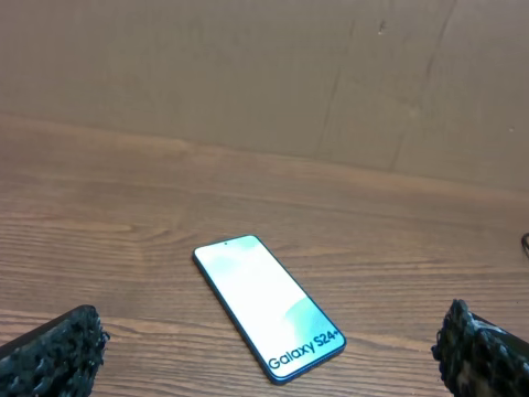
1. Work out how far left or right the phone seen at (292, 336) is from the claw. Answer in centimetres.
right: 1.3 cm
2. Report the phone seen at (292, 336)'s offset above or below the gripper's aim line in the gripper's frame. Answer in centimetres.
down: 15.5 cm
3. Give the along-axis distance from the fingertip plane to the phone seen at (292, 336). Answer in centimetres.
14.0 cm
